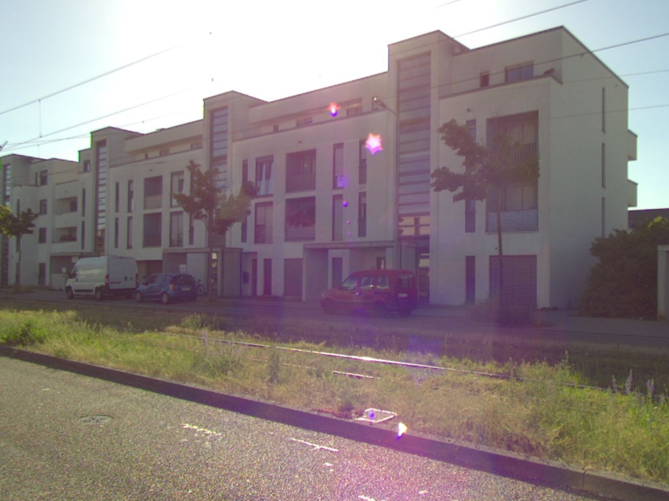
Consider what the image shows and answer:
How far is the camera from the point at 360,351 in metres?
11.5

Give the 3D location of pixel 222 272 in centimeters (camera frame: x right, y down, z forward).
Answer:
(-645, 126, 3477)

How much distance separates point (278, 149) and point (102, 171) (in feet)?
74.3

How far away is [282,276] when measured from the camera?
118 ft

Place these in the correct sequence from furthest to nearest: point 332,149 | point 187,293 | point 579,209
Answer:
point 332,149
point 187,293
point 579,209

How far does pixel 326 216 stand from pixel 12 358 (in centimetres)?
2453

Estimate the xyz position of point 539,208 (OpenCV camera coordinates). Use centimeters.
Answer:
(885, -177, 2556)

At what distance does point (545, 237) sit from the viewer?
25404 millimetres

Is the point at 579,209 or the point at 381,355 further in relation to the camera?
the point at 579,209

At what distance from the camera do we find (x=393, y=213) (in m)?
30.6

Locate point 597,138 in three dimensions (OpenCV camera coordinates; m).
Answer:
(13.44, -5.56, 30.30)

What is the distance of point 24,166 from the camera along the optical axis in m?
62.3

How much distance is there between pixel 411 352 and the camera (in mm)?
11525

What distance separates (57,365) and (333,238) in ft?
81.7

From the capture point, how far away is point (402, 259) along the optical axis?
26.7m

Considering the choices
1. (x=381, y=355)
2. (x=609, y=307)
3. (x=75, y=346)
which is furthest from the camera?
(x=609, y=307)

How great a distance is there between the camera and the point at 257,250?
37435 millimetres

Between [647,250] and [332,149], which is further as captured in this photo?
[332,149]

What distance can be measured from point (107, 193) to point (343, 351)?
4280 centimetres

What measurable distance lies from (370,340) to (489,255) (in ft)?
48.6

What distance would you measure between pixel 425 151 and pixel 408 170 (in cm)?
229

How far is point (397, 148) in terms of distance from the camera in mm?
30951

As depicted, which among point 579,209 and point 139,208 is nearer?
point 579,209
